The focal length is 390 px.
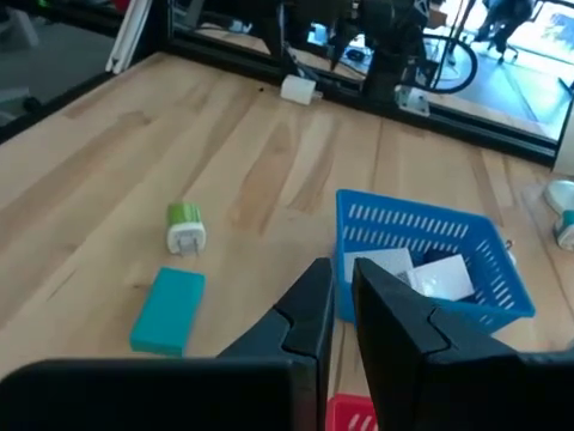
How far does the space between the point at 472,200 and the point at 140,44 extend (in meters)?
0.526

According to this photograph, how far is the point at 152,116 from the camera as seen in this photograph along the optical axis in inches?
19.08

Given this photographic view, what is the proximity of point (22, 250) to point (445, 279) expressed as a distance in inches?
13.03

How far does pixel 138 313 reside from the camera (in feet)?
0.946

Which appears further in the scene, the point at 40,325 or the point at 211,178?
the point at 211,178

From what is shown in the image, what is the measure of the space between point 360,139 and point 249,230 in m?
0.252

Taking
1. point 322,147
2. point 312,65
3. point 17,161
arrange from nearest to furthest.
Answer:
1. point 17,161
2. point 322,147
3. point 312,65

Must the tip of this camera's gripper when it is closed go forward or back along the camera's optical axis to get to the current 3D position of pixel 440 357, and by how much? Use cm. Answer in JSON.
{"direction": "back", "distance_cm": 5.3}

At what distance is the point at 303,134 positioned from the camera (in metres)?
0.521

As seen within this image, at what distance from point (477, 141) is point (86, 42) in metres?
0.627

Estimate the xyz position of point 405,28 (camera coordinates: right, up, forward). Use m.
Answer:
(0.164, 0.258, 0.521)

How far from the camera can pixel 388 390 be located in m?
0.075

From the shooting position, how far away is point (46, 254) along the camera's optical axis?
311mm

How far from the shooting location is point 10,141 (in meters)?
0.402

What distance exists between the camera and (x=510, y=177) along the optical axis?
0.540m

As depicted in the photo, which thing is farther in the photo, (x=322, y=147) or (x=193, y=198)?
(x=322, y=147)

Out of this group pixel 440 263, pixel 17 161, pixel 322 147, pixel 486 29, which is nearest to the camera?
pixel 440 263

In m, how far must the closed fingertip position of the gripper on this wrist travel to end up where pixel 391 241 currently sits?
0.276

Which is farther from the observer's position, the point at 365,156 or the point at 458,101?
the point at 458,101

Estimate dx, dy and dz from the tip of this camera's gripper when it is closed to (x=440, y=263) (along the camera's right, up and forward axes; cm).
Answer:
(10.8, -2.2, 20.2)

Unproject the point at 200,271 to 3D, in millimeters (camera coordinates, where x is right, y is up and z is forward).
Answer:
(-70, -45, 326)

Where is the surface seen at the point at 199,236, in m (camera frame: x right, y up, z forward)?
(-0.071, -0.017, 0.326)

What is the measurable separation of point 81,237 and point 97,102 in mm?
229

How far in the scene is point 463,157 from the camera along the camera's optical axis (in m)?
0.561

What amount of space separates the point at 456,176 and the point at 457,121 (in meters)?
0.157

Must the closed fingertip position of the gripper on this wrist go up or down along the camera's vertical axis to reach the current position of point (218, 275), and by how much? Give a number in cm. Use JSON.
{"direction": "down", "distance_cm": 3.2}

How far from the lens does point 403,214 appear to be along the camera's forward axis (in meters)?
0.357
